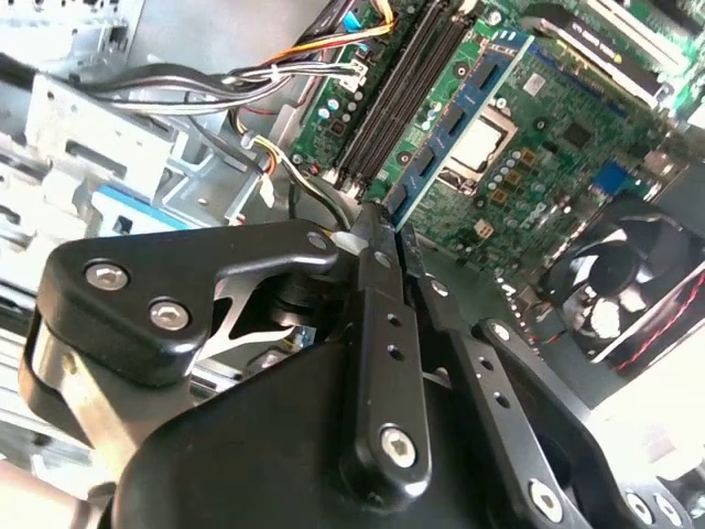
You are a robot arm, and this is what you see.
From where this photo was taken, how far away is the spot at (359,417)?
Around 0.068 metres.
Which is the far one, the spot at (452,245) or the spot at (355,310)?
The spot at (452,245) is deeper.
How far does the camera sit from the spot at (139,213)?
0.204 metres.
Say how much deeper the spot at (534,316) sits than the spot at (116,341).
I'd say 0.302 metres.
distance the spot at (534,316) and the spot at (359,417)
Estimated: 0.342 metres.
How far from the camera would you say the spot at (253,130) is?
0.348 metres from the camera.
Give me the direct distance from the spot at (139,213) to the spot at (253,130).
roughly 0.167 metres
